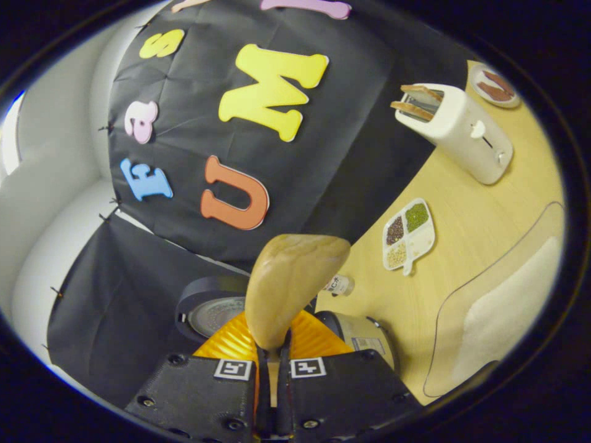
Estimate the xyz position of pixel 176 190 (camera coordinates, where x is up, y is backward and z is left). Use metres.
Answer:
(0.169, -0.789, 0.546)

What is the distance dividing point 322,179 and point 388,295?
43.1 cm

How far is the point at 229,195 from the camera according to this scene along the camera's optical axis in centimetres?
74.8

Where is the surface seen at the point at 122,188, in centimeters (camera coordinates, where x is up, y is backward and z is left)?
(24.3, -85.3, 104.4)

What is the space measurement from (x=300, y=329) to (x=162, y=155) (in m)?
0.93

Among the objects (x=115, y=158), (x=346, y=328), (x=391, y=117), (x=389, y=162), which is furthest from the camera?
(x=115, y=158)

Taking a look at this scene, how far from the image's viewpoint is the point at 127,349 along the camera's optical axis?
479mm

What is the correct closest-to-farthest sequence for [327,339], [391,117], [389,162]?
[327,339] → [391,117] → [389,162]

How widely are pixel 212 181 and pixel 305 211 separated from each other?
38.8 cm

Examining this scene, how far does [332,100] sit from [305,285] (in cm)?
58.2

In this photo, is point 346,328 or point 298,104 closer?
point 346,328

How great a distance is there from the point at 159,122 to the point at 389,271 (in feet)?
3.40

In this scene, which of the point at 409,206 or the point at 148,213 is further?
the point at 148,213

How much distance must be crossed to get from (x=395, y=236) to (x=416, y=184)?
0.622ft

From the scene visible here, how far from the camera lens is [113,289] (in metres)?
0.69

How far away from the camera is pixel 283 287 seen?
0.08 metres

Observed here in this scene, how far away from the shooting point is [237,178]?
697mm

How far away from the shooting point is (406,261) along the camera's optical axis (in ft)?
1.31

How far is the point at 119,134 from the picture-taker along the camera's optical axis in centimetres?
64.3

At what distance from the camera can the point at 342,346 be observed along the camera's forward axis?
0.08m

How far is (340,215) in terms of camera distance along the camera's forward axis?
2.225 ft

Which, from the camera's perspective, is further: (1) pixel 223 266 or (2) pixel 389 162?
(1) pixel 223 266

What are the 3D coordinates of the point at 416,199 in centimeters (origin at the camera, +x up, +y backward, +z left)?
(6.9, -46.4, -33.1)
